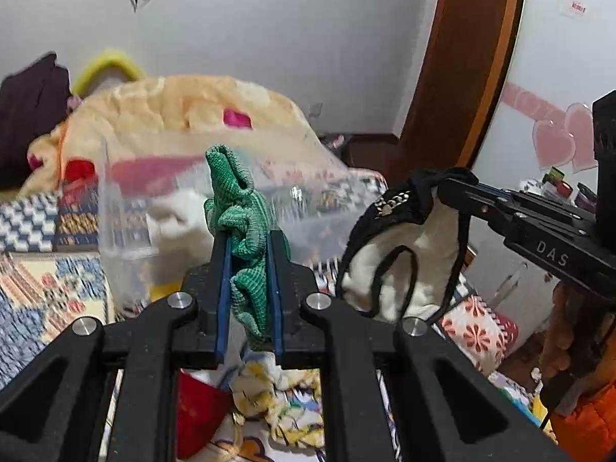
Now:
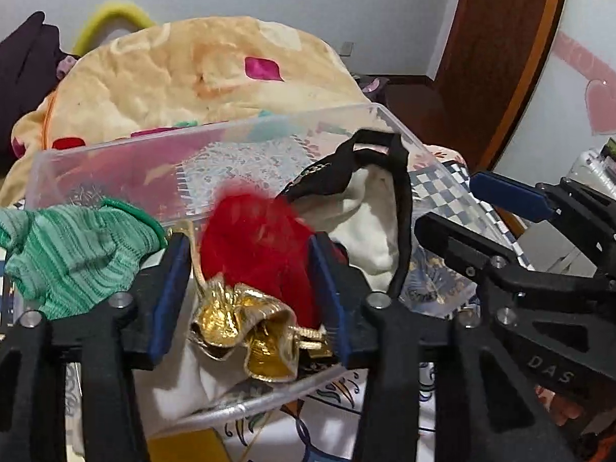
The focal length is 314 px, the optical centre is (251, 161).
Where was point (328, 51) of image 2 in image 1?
[292, 107]
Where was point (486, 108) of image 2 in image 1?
[447, 159]
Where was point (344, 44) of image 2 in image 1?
[314, 104]
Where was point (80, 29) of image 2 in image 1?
[80, 74]
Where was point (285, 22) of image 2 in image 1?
[261, 83]
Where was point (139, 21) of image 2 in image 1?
[132, 72]
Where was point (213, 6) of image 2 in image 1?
[198, 65]
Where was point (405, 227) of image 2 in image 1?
moved
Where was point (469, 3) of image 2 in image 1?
[433, 63]
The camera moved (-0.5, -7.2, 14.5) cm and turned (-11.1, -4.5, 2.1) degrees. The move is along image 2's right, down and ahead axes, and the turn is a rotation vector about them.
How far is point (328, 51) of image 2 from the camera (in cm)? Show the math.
Same point in image 1: (292, 107)
Lens distortion: too large to triangulate
Estimated depth ≈ 79.4 cm
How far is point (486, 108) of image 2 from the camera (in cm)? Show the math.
Same point in image 1: (447, 159)
Lens distortion: too large to triangulate
Estimated depth ≈ 158.3 cm
